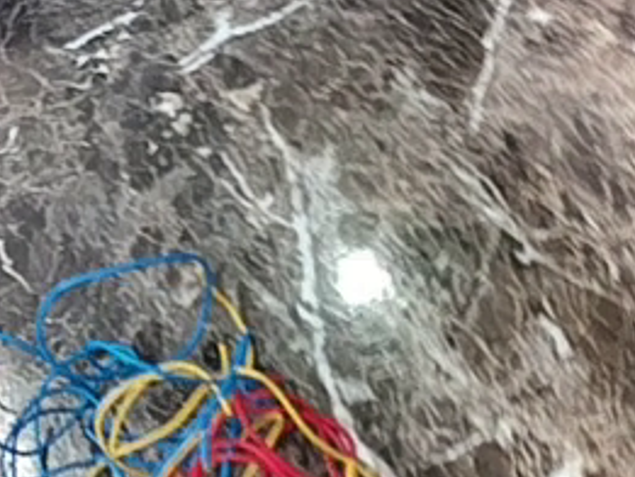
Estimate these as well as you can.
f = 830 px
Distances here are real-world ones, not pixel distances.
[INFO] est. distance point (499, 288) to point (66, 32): 10 in
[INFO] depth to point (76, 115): 14 in
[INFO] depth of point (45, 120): 15 in
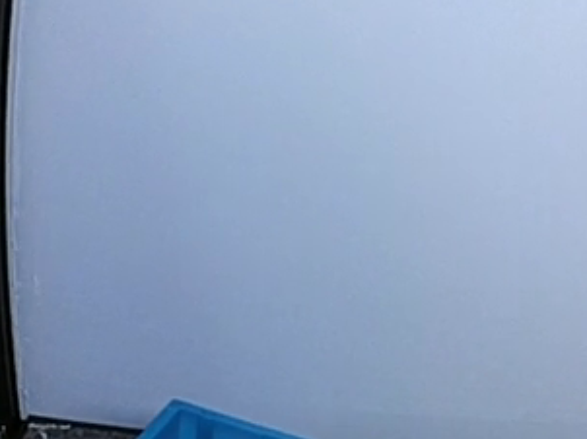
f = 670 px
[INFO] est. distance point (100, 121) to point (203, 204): 5 in
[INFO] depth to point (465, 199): 26 in
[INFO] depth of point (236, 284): 27 in
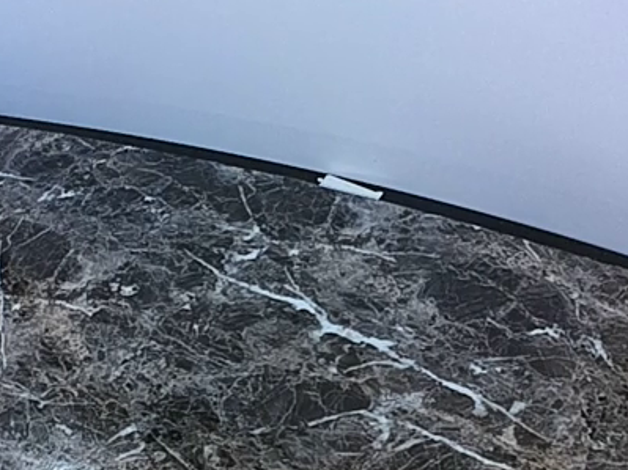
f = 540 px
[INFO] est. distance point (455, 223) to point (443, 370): 6 in
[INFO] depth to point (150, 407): 14 in
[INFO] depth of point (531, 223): 20 in
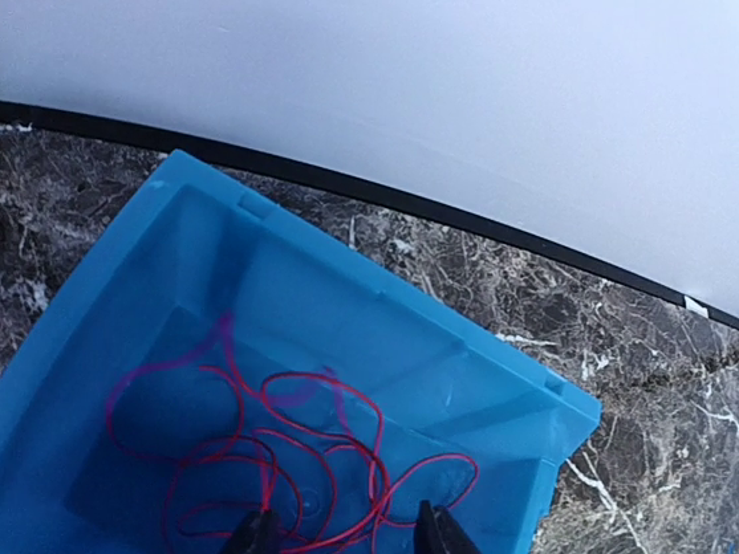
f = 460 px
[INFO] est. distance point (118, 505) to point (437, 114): 12 in
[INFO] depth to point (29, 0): 7 in
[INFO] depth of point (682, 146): 11 in
